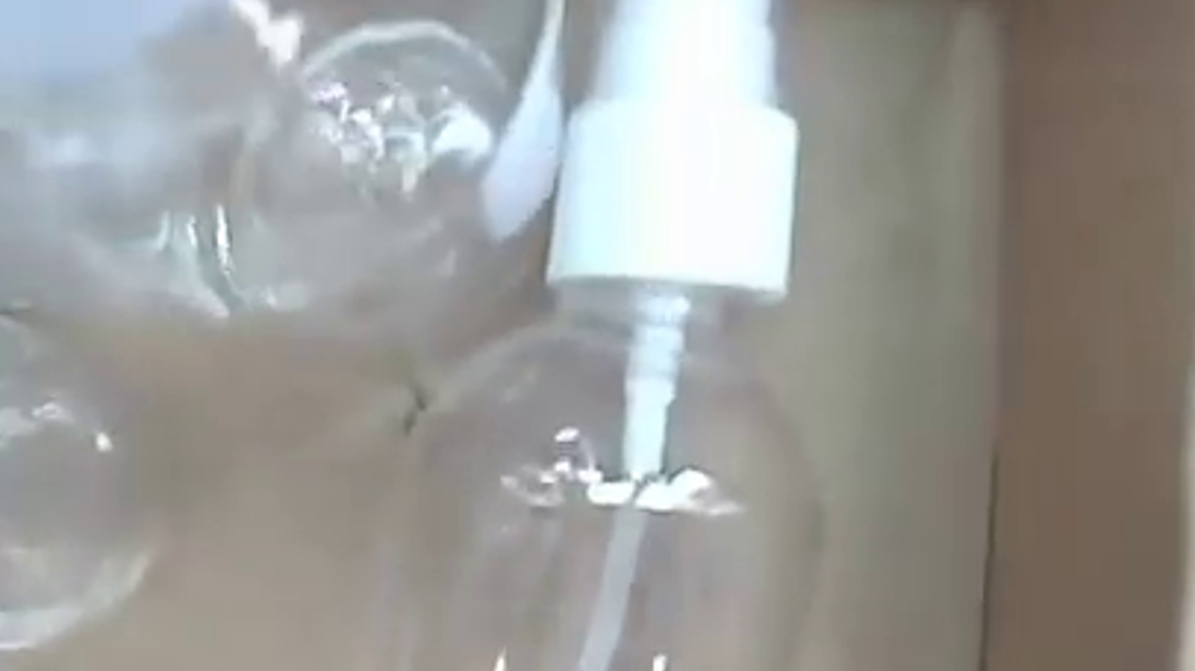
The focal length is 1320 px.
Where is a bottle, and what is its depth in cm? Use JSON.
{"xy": [601, 563], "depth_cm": 15.1}
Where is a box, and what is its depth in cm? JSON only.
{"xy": [1022, 342], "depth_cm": 13.7}
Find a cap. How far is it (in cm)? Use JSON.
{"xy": [681, 136], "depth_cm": 12.6}
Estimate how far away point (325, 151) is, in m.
0.15
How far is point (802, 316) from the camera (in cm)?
14.6
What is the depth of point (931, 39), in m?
0.14
